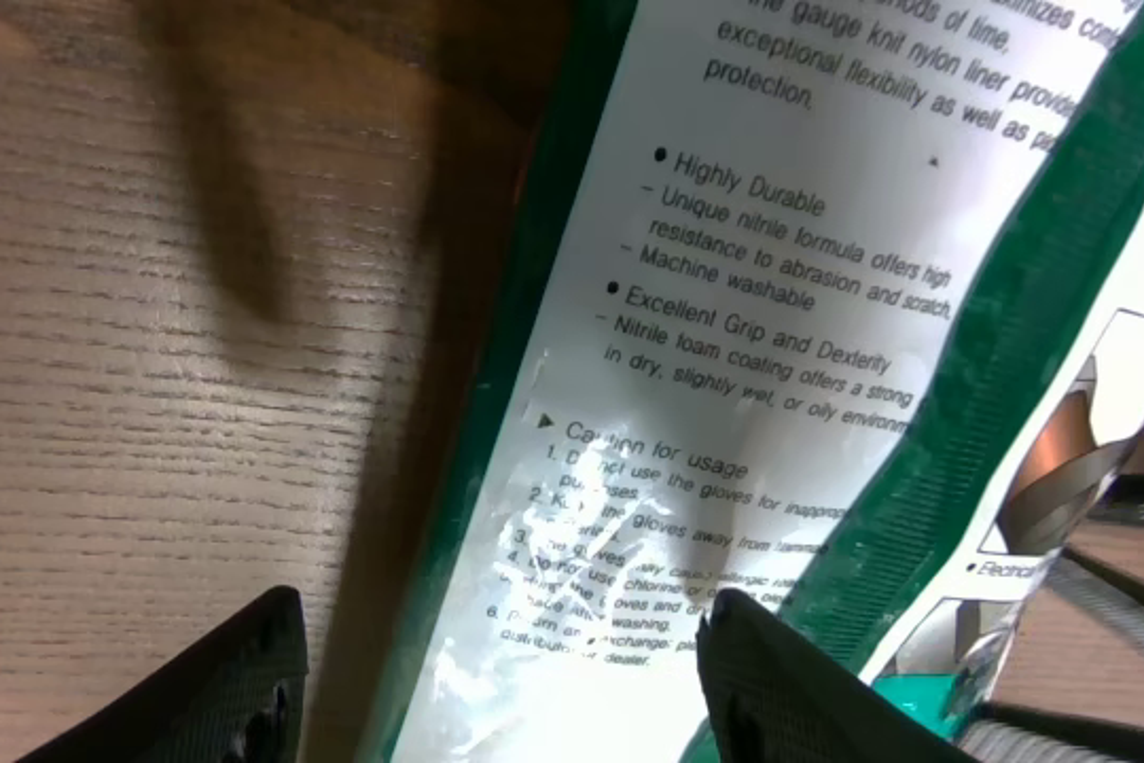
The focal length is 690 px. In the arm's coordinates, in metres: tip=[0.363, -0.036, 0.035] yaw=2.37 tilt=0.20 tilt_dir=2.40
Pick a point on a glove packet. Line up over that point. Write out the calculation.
Glove packet: at (547, 560)
Going straight down, the gripper lands at: (471, 548)
Gap right in the image ≈ 0.011 m
Gap up in the image ≈ -0.002 m
Image right, in the arm's axes = (cos(yaw), sin(yaw)) = (cos(2.37), sin(2.37)) = (-0.717, 0.697)
Image up, in the arm's axes = (-sin(yaw), cos(yaw)) = (-0.697, -0.717)
Move = gap right × image right + gap up × image up = 0.011 × (-0.717, 0.697) + (-0.002) × (-0.697, -0.717) = (-0.006, 0.009) m
Target = tip + move = (0.363, -0.036) + (-0.006, 0.009) = (0.357, -0.027) m
Distance to move = √((-0.006)² + 0.009²) = 0.011 m
Lined up to begin with (within 0.02 m)? 0.011 < 0.02, so yes
